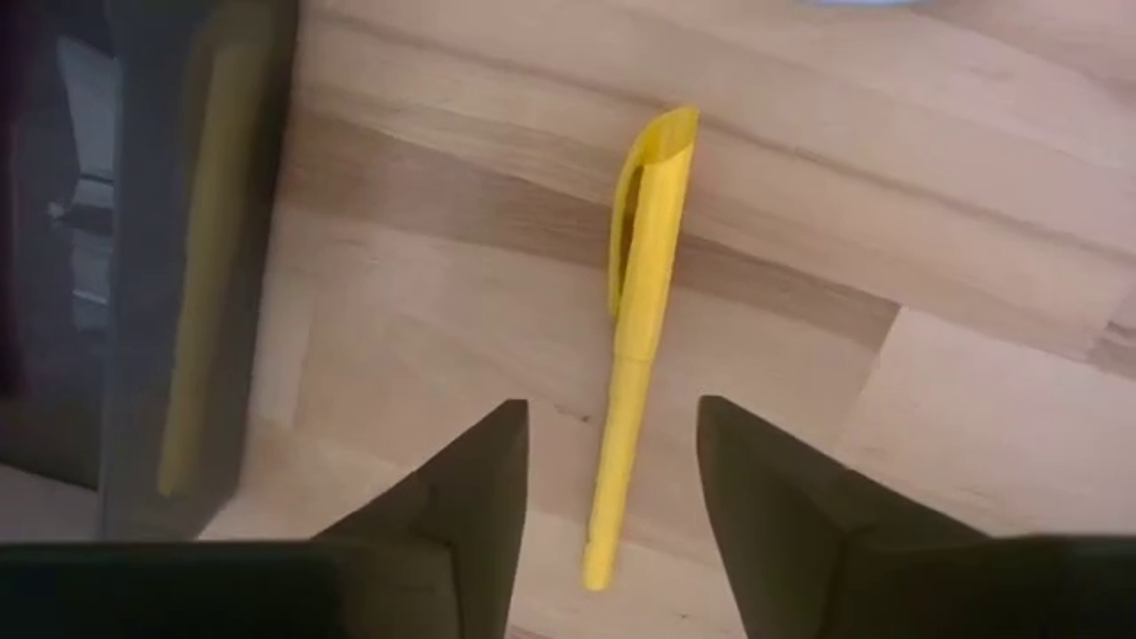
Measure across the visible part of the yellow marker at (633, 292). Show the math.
Actual span: about 13.8 cm
Edges: (584, 583), (664, 112)
Apparent span = sqrt((664 - 584)^2 + (583 - 112)^2) = 478 px
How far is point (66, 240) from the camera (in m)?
0.168
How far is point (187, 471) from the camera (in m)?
0.164
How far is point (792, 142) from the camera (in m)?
0.149
